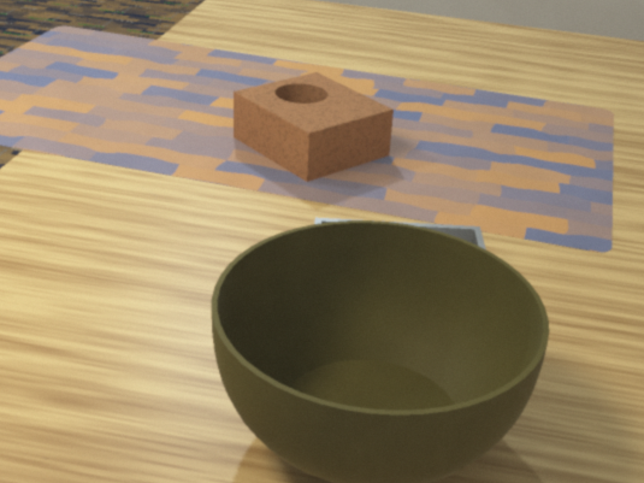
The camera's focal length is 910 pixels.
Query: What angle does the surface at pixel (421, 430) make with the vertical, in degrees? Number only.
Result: 1
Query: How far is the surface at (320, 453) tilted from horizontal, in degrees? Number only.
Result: 78
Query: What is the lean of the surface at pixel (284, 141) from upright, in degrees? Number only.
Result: 0
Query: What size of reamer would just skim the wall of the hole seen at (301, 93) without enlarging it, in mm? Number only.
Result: 40
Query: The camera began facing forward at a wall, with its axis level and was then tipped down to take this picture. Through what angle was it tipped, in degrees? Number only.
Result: 30
